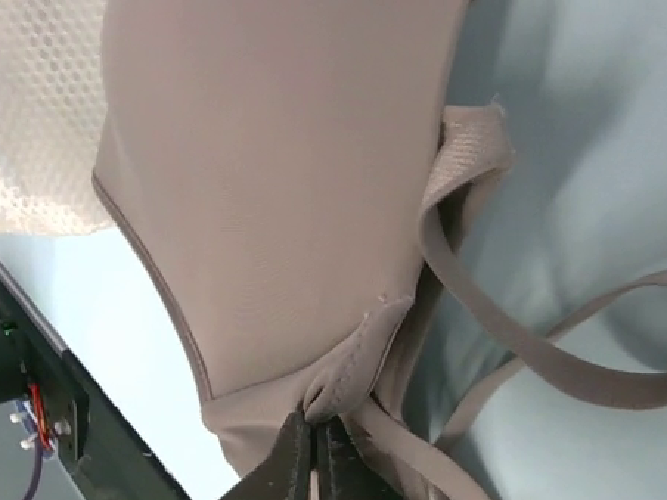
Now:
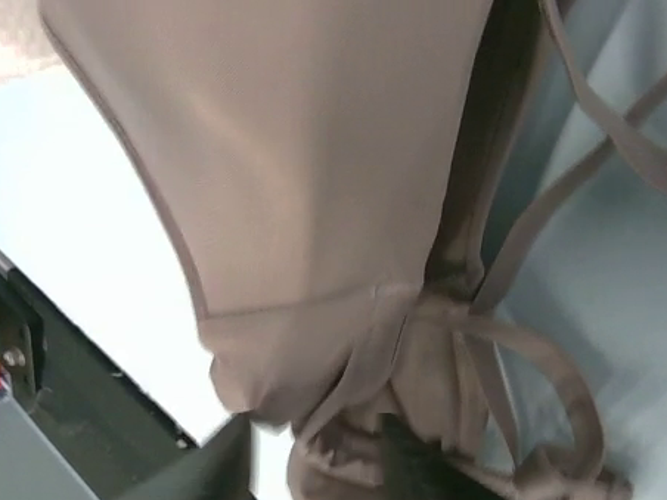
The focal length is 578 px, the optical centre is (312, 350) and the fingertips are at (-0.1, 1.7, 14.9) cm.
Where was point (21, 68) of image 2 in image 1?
[79, 230]
